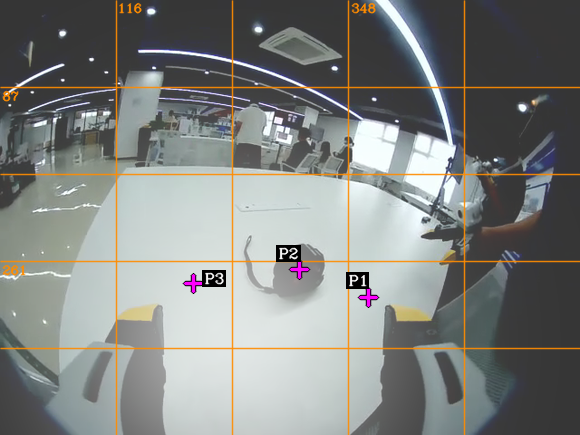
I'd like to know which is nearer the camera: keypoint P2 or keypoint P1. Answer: Keypoint P2
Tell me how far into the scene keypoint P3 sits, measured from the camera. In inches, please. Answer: About 11.2 inches
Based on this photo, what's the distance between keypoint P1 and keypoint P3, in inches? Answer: About 13.2 inches
